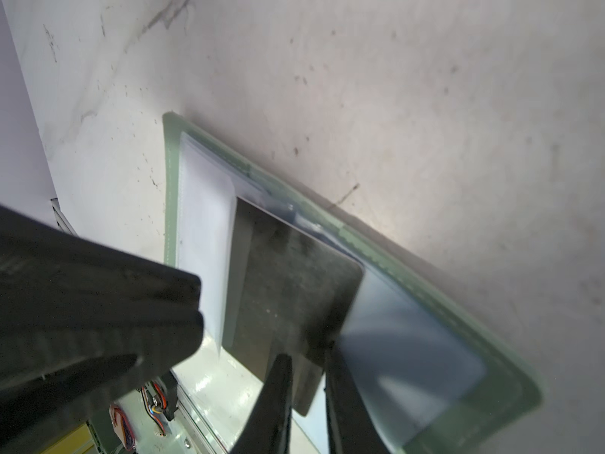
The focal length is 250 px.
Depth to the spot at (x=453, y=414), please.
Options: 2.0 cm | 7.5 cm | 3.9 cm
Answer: 7.5 cm
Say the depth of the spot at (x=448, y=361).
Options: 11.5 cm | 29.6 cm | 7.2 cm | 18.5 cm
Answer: 7.2 cm
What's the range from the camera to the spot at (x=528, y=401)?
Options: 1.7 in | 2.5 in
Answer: 2.5 in
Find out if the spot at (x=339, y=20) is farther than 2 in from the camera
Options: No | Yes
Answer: Yes
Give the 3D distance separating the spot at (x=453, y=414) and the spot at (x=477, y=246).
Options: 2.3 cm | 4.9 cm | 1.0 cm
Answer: 4.9 cm
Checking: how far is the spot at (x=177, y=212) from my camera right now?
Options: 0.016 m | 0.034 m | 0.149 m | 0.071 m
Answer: 0.149 m
